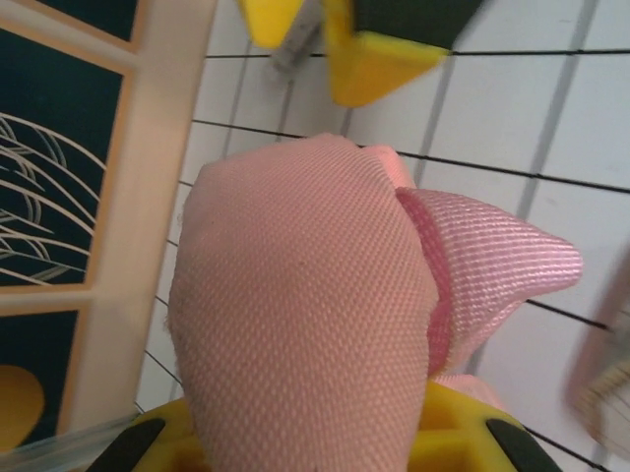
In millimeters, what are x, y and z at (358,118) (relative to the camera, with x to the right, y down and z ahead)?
(50, -132, 427)

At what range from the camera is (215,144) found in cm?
58.1

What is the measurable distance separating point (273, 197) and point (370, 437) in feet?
0.136

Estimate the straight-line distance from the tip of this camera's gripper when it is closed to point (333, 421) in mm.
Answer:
45

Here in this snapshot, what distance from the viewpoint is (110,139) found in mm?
546

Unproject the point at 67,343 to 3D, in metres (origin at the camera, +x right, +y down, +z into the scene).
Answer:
(-0.372, 0.160, 0.583)

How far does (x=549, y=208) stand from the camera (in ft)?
1.017

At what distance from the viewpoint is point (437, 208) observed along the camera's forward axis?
75mm

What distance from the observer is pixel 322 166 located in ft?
0.248

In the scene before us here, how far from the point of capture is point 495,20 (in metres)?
0.343

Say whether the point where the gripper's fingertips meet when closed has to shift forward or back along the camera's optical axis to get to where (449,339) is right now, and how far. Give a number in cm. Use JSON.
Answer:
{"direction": "back", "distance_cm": 2.2}

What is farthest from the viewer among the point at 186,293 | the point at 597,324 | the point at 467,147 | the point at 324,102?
the point at 324,102

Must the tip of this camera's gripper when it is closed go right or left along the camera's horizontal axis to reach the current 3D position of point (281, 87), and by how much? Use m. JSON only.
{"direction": "left", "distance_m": 0.043}

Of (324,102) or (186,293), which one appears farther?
(324,102)

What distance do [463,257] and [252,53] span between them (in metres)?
0.548

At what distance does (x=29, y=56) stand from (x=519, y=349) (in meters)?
0.606

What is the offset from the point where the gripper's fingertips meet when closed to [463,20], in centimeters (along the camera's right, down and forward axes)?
(4.4, -10.1, 2.4)

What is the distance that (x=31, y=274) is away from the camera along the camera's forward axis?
523mm

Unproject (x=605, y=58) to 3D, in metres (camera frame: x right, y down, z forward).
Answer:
(0.222, -0.136, 0.292)

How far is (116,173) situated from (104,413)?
0.413 metres

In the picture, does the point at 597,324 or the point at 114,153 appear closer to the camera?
the point at 597,324

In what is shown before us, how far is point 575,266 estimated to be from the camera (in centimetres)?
7.7

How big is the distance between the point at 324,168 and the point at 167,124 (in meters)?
0.592

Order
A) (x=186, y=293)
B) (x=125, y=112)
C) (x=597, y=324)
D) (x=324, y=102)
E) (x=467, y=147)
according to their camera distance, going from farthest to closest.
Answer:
(x=125, y=112), (x=324, y=102), (x=467, y=147), (x=597, y=324), (x=186, y=293)

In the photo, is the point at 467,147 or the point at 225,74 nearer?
the point at 467,147

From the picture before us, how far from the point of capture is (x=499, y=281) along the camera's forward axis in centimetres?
7.2

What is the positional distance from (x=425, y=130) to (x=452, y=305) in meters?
0.340
